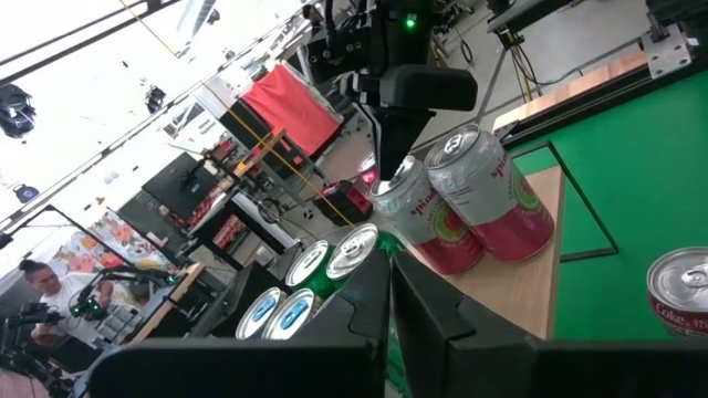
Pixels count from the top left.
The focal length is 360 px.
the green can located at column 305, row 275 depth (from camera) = 31.2 centimetres
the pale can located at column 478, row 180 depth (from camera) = 27.5 centimetres
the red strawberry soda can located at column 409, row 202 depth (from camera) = 32.4 centimetres
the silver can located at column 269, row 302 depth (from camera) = 29.9 centimetres
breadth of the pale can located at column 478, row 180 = 5.9 centimetres
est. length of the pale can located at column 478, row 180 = 12.2 centimetres
